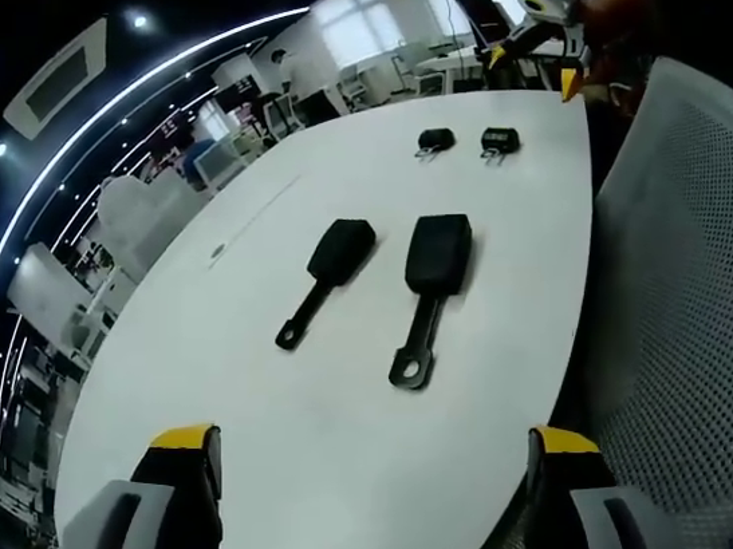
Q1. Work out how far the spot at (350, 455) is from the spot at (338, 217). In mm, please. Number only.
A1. 290

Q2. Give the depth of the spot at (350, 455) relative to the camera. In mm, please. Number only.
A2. 167

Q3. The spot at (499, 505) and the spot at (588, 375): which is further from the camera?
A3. spot at (588, 375)

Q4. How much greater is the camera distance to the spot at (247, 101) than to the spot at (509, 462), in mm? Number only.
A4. 2744

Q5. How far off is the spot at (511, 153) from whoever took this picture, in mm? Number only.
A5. 322

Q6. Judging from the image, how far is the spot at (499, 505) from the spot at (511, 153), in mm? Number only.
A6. 385

